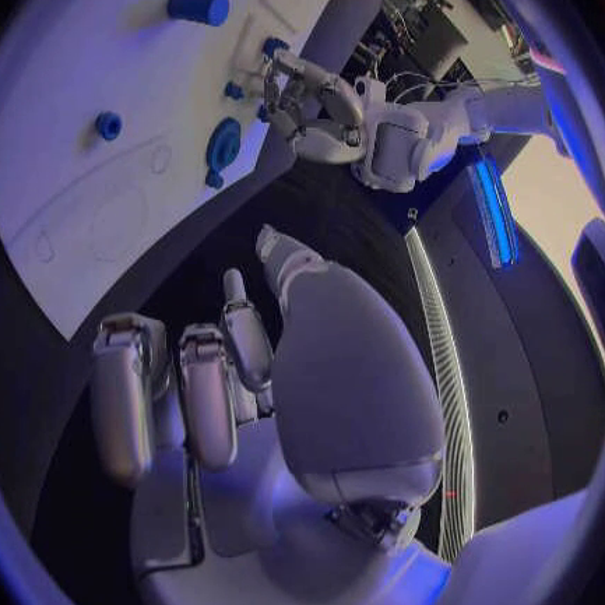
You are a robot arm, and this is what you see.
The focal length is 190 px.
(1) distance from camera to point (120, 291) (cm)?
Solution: 15.6 centimetres.
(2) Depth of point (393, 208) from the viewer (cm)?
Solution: 239.9 centimetres.
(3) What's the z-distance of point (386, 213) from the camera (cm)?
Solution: 243.0 centimetres.
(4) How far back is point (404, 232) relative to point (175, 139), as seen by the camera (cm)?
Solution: 237.6 centimetres.
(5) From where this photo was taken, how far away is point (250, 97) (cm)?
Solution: 19.1 centimetres.
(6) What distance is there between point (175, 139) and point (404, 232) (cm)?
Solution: 296.5 centimetres.
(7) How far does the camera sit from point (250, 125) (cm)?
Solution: 24.0 centimetres.
